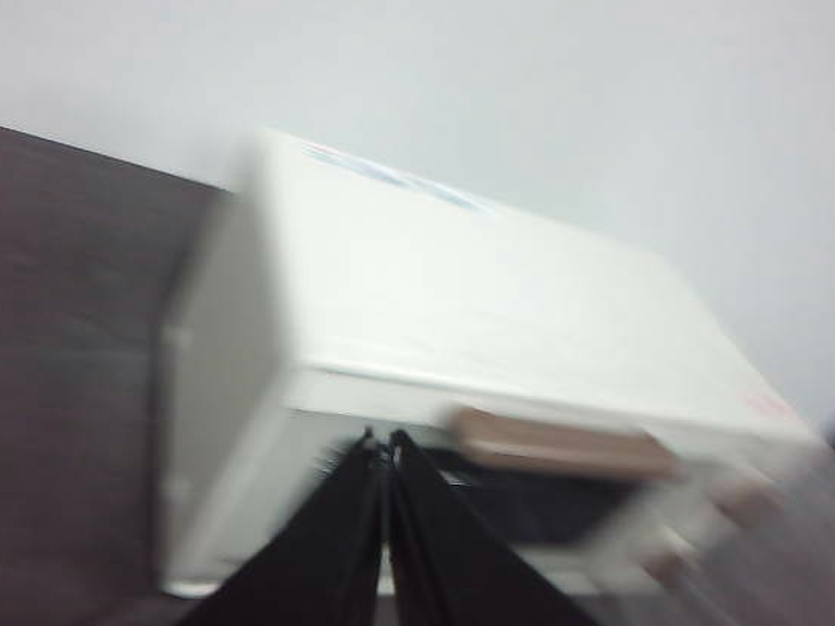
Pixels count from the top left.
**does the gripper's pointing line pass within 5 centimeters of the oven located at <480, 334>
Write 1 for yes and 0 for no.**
0

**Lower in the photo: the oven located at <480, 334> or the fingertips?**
In the photo, the fingertips appear lower than the oven located at <480, 334>.

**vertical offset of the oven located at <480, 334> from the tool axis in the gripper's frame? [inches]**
Go 2.7 inches down.

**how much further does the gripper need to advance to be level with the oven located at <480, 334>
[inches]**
The oven located at <480, 334> is 7.9 inches ahead.

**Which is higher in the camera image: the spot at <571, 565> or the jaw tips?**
In the camera image, the jaw tips appear higher than the spot at <571, 565>.

